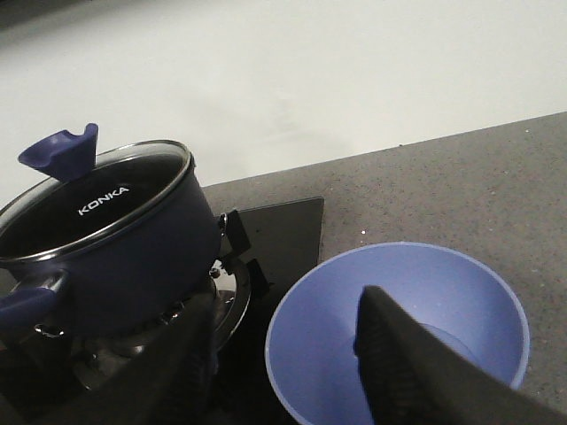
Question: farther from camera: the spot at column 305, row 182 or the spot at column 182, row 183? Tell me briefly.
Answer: That's the spot at column 305, row 182.

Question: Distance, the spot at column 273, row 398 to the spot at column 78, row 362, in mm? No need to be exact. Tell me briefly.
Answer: Somewhere around 196 millimetres.

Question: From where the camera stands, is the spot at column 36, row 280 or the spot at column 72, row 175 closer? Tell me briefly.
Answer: The spot at column 36, row 280 is closer.

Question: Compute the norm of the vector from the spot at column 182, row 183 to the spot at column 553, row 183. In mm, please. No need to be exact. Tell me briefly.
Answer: Best guess: 365 millimetres.

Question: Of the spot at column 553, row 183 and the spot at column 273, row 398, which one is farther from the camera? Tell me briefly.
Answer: The more distant is the spot at column 553, row 183.

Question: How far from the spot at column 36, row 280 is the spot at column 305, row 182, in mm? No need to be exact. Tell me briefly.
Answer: My estimate is 359 millimetres.

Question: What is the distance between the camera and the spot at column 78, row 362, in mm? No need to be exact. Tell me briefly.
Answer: Its depth is about 398 millimetres.

